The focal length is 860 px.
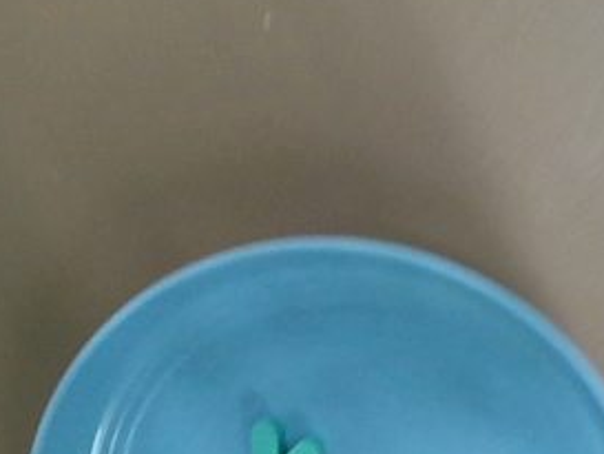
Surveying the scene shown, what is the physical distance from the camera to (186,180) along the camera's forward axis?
0.29 m

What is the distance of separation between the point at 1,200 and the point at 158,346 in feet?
0.24

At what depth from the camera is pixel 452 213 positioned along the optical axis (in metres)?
0.27

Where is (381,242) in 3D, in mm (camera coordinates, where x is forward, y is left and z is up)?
(273, -26, -5)

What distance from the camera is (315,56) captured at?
274mm

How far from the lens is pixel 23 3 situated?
297 mm

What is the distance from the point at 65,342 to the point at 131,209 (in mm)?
52

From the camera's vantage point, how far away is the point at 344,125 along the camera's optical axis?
10.75 inches

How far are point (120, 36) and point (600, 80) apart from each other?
15.1cm

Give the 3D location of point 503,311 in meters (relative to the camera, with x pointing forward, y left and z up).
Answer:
(0.247, -0.059, -0.025)

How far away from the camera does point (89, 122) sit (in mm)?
295

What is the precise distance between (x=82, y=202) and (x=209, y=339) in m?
0.06

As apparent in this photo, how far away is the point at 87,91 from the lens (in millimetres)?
294

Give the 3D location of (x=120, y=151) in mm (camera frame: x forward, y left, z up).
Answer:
(293, 57, 23)

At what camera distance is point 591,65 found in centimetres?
25.1

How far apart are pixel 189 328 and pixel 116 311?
0.104ft

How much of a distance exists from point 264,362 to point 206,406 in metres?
0.03

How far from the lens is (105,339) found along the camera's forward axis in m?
0.27
